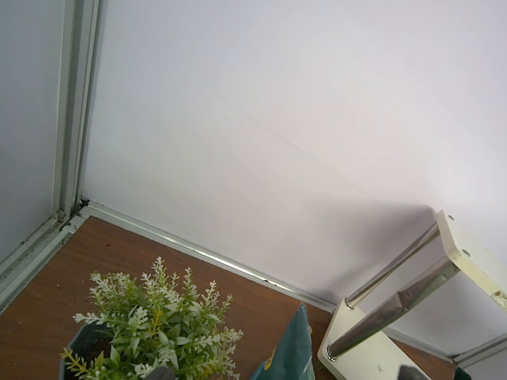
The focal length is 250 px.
Measured from the fingertips, the small artificial plant at pixel (165, 329) is 7.3 in away.
